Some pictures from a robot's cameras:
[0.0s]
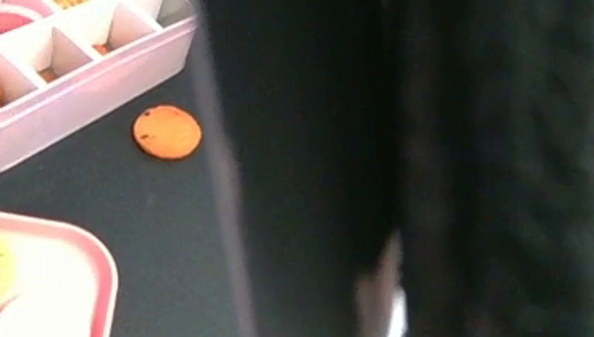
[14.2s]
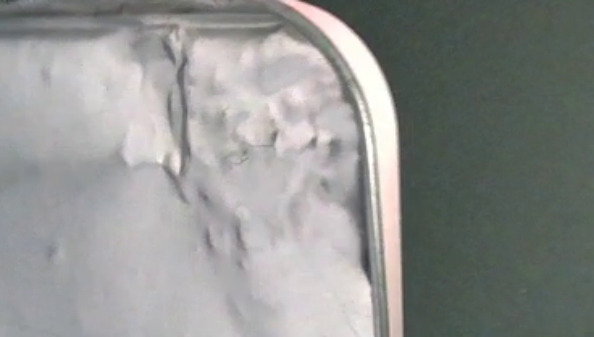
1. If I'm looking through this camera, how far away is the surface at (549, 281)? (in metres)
About 0.216 meters
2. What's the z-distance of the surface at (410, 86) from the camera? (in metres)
About 0.222 meters
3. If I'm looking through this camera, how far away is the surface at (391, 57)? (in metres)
About 0.223 meters
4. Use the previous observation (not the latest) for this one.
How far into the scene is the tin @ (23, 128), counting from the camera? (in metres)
About 0.405 meters
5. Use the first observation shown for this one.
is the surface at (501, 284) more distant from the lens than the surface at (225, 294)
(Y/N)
N
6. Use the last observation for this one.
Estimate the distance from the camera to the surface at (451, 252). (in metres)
About 0.223 meters
